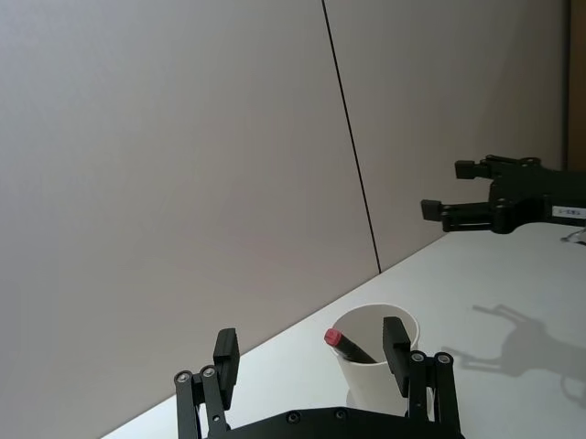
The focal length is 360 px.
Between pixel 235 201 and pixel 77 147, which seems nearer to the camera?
pixel 77 147

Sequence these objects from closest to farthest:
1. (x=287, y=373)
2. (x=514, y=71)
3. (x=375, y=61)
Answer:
(x=287, y=373)
(x=375, y=61)
(x=514, y=71)

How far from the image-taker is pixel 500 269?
576 millimetres

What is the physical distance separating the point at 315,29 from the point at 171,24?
195 mm

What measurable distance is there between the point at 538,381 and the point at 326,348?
0.819 feet

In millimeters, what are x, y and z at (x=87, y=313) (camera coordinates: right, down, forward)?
(-251, 120, 433)

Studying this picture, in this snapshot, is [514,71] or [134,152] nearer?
[134,152]

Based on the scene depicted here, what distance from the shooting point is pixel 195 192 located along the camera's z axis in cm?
46.7

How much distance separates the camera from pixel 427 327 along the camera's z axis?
0.49 metres

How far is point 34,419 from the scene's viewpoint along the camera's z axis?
0.42m

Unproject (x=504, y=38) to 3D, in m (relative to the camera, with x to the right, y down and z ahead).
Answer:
(0.394, -0.328, 0.668)

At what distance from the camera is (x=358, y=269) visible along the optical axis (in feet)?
2.06

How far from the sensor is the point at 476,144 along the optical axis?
2.295 feet

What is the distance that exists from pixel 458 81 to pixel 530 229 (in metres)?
0.30

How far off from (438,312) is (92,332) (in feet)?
1.51

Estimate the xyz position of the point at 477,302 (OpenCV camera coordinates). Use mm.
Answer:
(265, 128, 519)

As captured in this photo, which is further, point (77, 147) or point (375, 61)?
point (375, 61)

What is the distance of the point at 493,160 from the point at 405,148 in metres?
0.27

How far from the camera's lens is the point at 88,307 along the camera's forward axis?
0.43 meters

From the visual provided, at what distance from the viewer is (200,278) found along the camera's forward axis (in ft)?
1.62

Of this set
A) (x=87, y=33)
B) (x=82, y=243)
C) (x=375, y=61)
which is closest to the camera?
(x=87, y=33)

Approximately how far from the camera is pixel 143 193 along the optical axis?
437 mm

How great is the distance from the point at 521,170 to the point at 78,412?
0.57 metres
